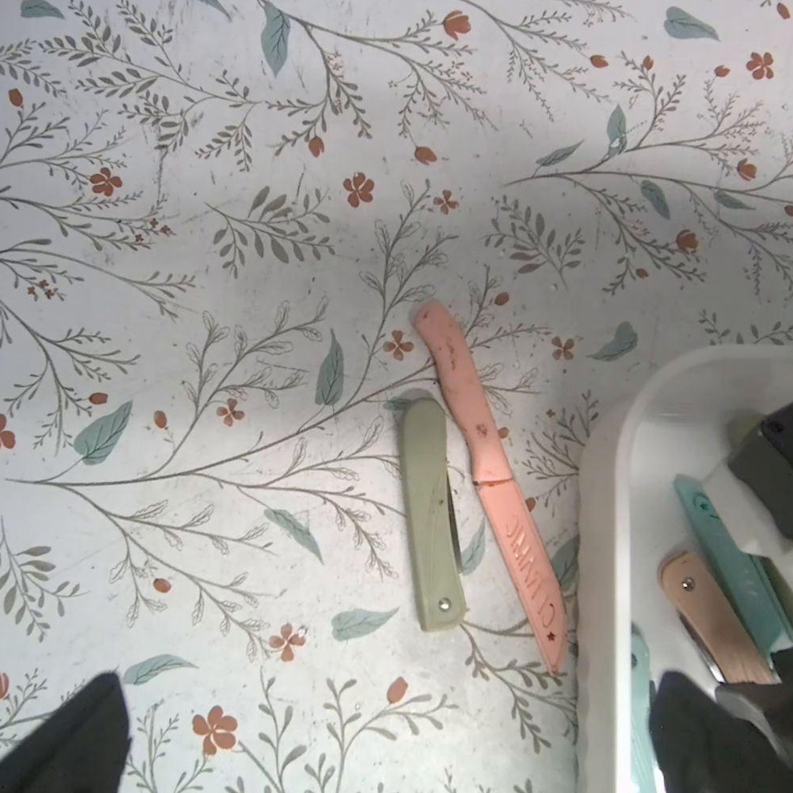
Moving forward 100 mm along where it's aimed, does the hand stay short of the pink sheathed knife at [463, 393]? Yes
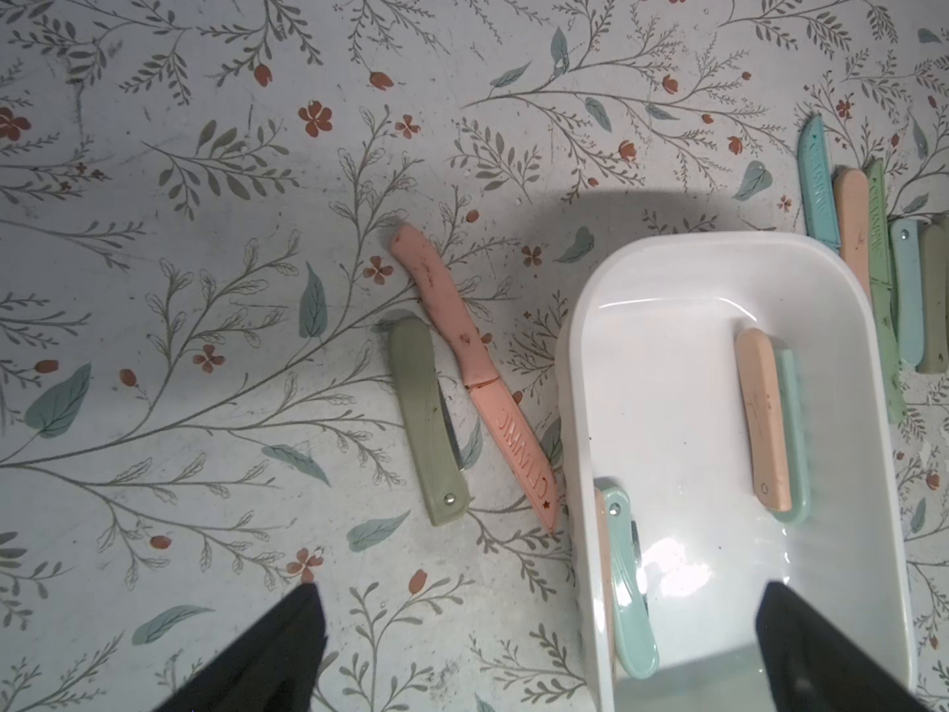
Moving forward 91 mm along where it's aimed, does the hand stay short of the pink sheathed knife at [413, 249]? Yes
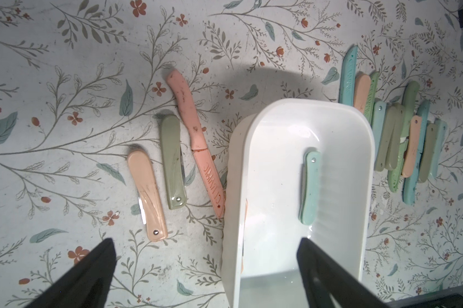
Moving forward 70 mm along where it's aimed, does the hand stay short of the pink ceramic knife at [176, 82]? Yes
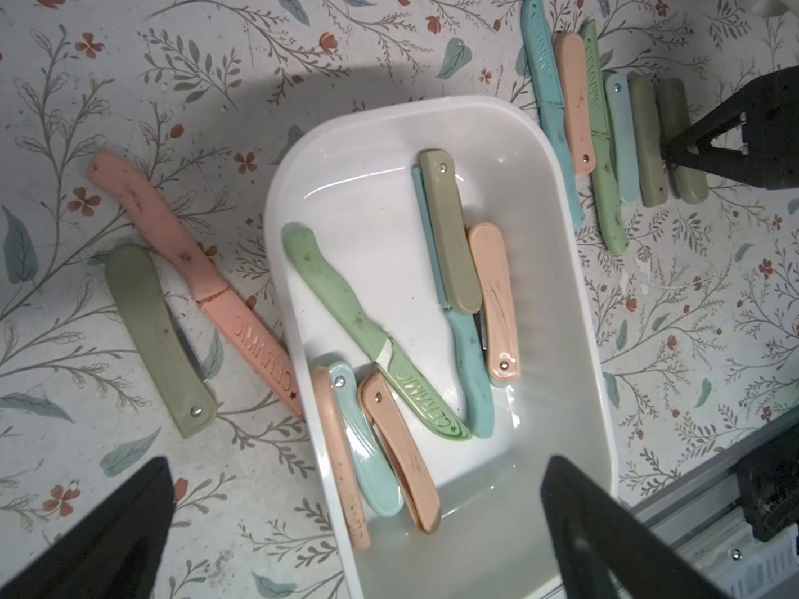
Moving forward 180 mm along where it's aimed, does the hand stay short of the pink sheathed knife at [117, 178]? No
